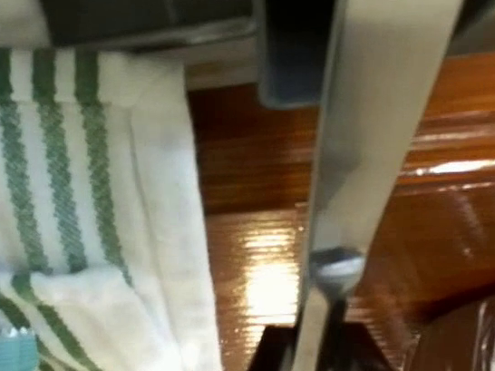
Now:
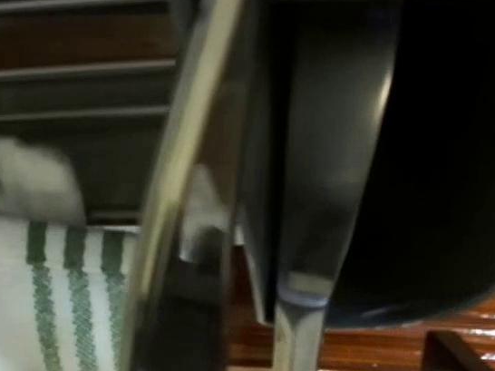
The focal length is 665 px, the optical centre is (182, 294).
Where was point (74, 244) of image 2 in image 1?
[43, 67]
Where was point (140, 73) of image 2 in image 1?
out of view
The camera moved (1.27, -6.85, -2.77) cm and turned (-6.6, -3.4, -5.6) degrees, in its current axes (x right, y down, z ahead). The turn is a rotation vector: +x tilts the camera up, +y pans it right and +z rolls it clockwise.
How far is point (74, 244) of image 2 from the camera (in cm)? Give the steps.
Same point in image 1: (43, 67)
Lens distortion: small
With the camera's turn undone = (43, 67) rotated by (6.6, 3.4, 5.6) degrees = (105, -31)
Shift in y = -31 - 244 = -275 px
Pixels from centre = -31 - 294 = -325 px
Depth = (focal length * move down - pixels from centre * move ahead) / shift = (665 * (-6.85) - (-325) * (-2.77)) / (-275) = (-4555.25 - 900.25) / (-275) = -5455.5 / (-275) = 19.8 cm
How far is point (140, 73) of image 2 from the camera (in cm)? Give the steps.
Same point in image 1: out of view, so can't triangulate
Depth by eye ≈ 23.2 cm
